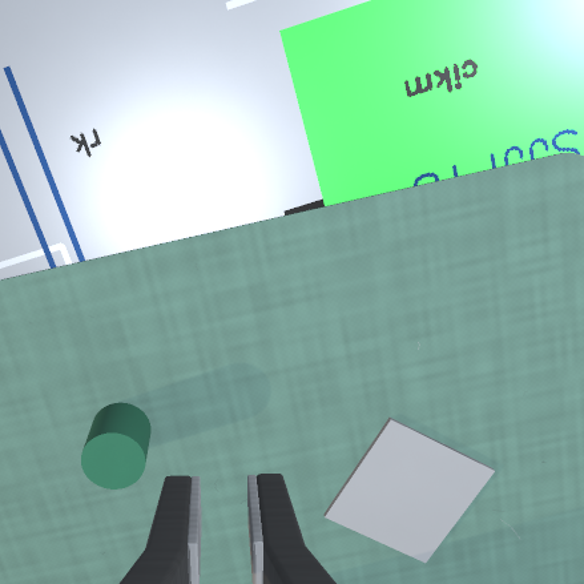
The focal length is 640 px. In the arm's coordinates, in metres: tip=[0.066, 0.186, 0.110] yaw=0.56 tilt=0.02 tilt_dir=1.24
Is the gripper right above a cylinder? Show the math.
Cylinder: at (116, 446)
Going straight down, the gripper lands at: (213, 281)
Error right in the image: about -0.049 m
Error up in the image: about -0.073 m
Image right, in the arm's axes = (cos(yaw), sin(yaw)) = (cos(0.56), sin(0.56)) = (0.847, 0.531)
Image up, in the arm's axes = (-sin(yaw), cos(yaw)) = (-0.531, 0.847)
Move = error right * image right + error up * image up = -0.049 * (0.847, 0.531) + (-0.073) * (-0.531, 0.847) = (-0.003, -0.088) m
New position = tip + move = (0.066, 0.186) + (-0.003, -0.088) = (0.063, 0.098) m
Distance to move = sqrt((-0.003)^2 + (-0.088)^2) = 0.088 m
Lined up (within 0.02 m)? 0.088 >= 0.02, so no
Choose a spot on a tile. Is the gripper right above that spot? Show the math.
Tile: at (407, 491)
Going straight down, the gripper lands at: (213, 281)
Error right in the image: about 0.104 m
Error up in the image: about -0.123 m
Image right, in the arm's axes = (cos(yaw), sin(yaw)) = (cos(0.56), sin(0.56)) = (0.847, 0.531)
Image up, in the arm's axes = (-sin(yaw), cos(yaw)) = (-0.531, 0.847)
Move = error right * image right + error up * image up = 0.104 * (0.847, 0.531) + (-0.123) * (-0.531, 0.847) = (0.153, -0.049) m
New position = tip + move = (0.066, 0.186) + (0.153, -0.049) = (0.219, 0.137) m
Distance to move = sqrt(0.153^2 + (-0.049)^2) = 0.161 m
Lined up (within 0.02 m)? 0.161 >= 0.02, so no
